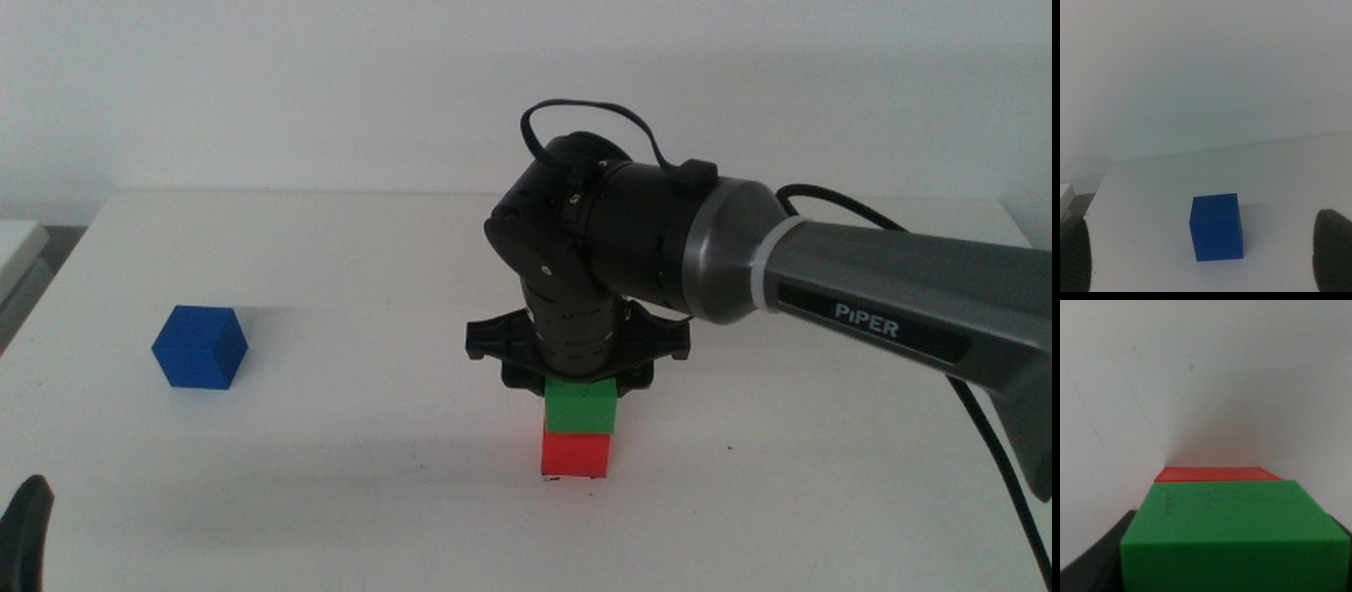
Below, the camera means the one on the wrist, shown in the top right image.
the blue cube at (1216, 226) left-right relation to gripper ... right
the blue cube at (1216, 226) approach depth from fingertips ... 218 mm
